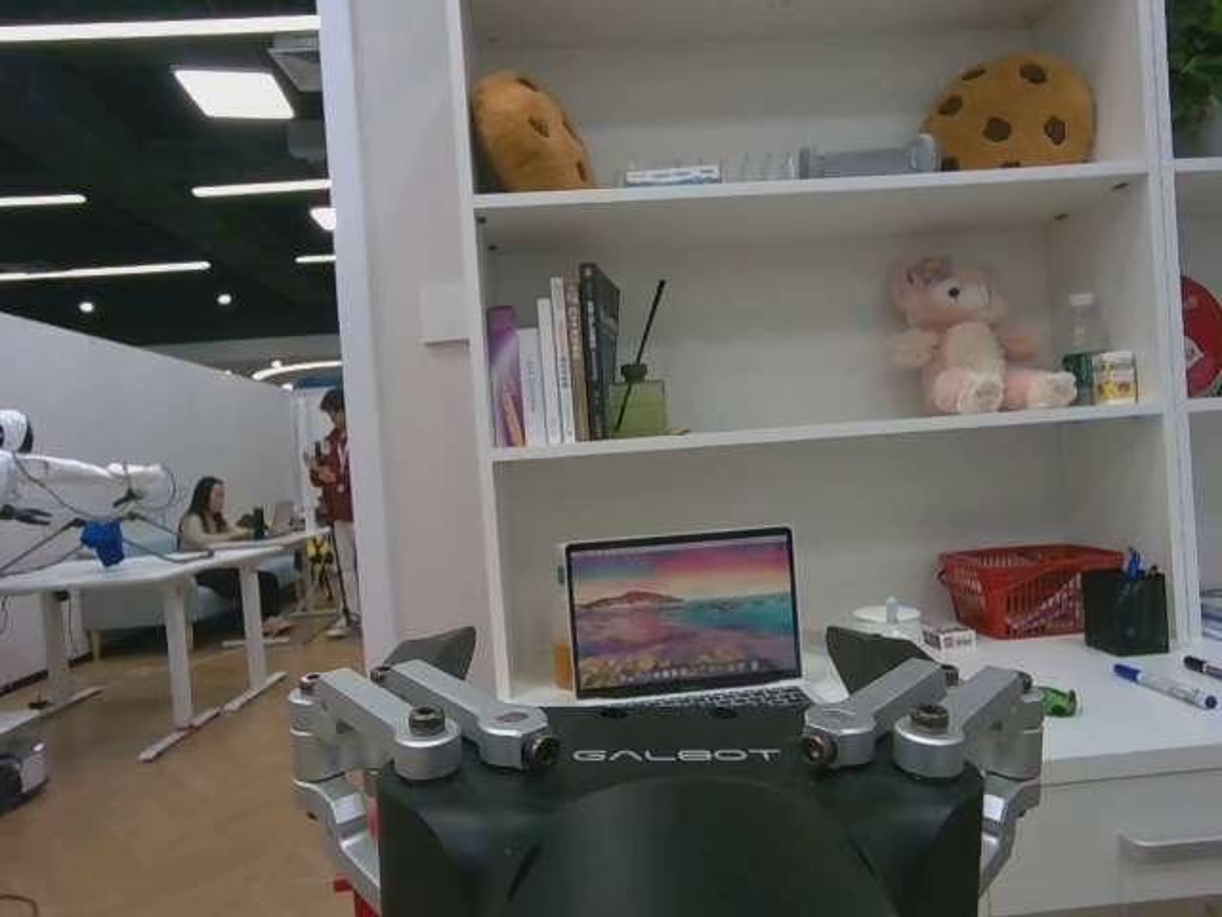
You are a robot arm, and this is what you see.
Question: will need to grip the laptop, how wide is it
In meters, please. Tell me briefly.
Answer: About 0.200 meters.

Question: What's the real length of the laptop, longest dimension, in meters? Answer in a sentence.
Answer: My estimate is 0.297 meters.

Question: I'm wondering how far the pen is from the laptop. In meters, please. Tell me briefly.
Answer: 0.563 meters or so.

